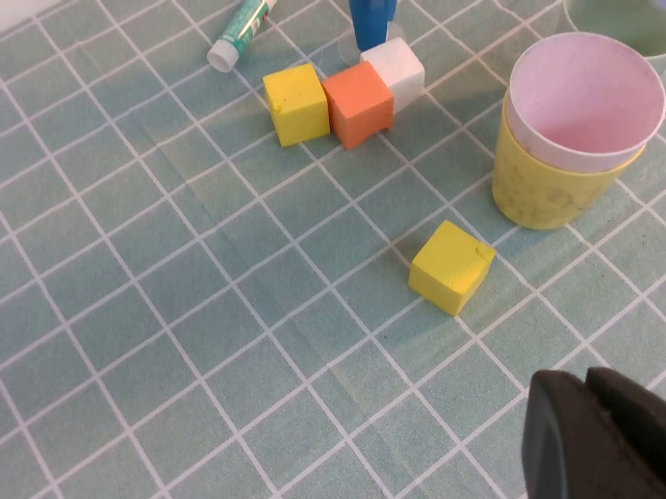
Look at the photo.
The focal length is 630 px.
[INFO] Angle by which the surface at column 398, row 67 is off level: 6°
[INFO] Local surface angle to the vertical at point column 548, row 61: 5°
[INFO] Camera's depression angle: 64°
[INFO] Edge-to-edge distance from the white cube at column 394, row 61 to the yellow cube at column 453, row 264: 11.0cm
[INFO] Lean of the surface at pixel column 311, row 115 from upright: 0°
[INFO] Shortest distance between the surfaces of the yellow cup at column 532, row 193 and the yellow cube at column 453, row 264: 3.1cm
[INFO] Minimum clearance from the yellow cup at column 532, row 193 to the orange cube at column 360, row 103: 7.5cm
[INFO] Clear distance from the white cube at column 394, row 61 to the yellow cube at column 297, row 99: 3.5cm
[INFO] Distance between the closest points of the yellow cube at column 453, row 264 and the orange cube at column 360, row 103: 9.3cm
